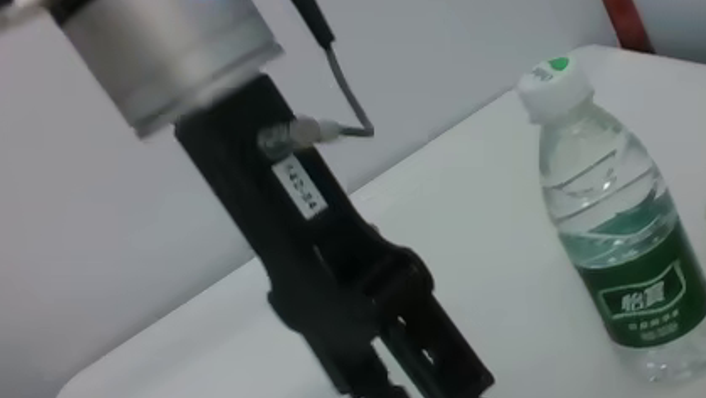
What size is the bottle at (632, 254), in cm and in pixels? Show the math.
Actual size ≈ 18.1 cm
Opposite edges: (546, 63), (688, 379)
Size in pixels = √((688 - 546)² + (379 - 63)²) = 346 px
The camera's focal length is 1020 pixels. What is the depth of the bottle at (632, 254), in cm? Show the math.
Depth = focal length × actual size / size in pixels = 1020 × 18.1 / 346 = 53.4 cm
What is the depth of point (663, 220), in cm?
49.6
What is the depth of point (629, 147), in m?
0.492
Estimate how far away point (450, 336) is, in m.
0.428
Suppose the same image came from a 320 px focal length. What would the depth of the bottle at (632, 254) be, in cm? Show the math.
Depth = focal length × actual size / size in pixels = 320 × 18.1 / 346 = 16.7 cm
